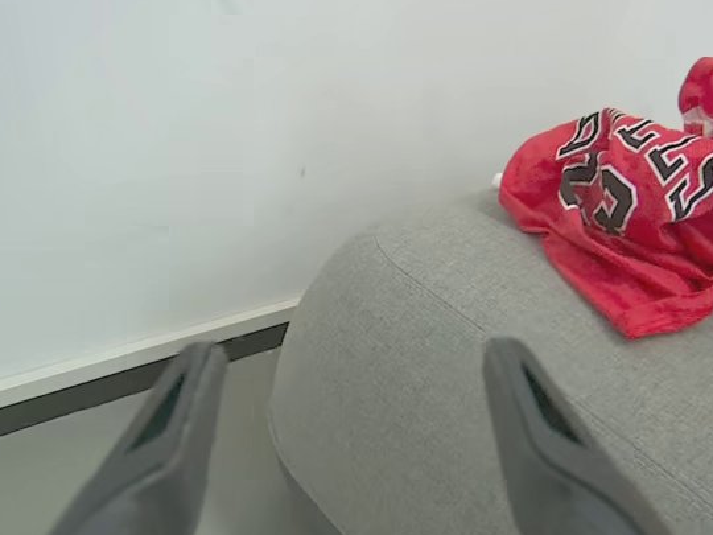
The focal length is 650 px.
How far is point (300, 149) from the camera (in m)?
0.715
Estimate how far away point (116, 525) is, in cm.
7.3
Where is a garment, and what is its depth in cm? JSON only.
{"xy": [610, 188], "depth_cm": 44.3}
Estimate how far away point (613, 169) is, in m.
0.440
